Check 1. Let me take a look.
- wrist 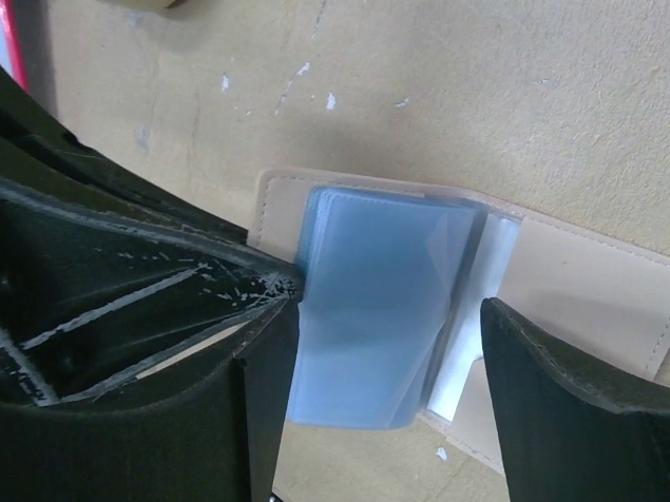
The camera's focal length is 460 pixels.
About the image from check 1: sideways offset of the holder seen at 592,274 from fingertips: Right: 3 in.
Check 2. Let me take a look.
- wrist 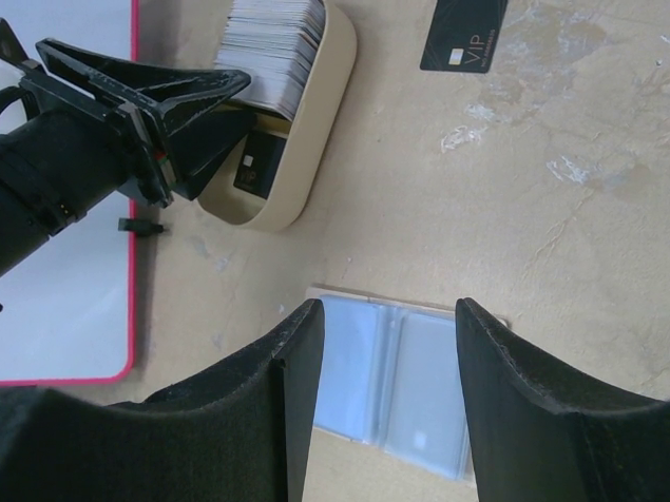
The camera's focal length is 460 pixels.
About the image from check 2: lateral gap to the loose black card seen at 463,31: Right: 2 in.
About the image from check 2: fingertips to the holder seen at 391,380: 7 in.
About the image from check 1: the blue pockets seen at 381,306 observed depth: 6 in.
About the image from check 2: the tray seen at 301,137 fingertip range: 9 in.
